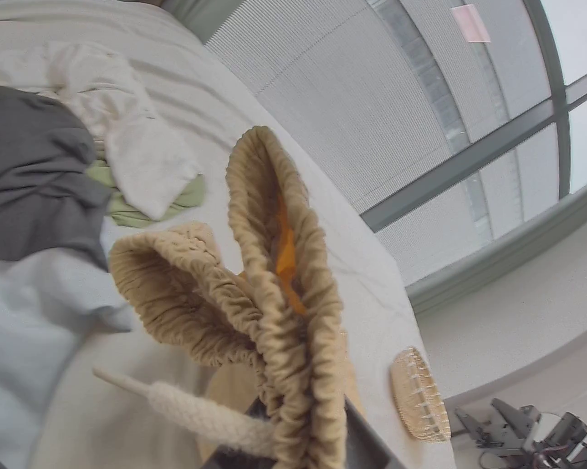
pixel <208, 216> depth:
0.33 m.
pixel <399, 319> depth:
0.87 m.
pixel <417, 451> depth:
0.39 m.
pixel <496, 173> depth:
1.19 m.
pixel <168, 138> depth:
0.29 m.
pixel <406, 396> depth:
0.42 m.
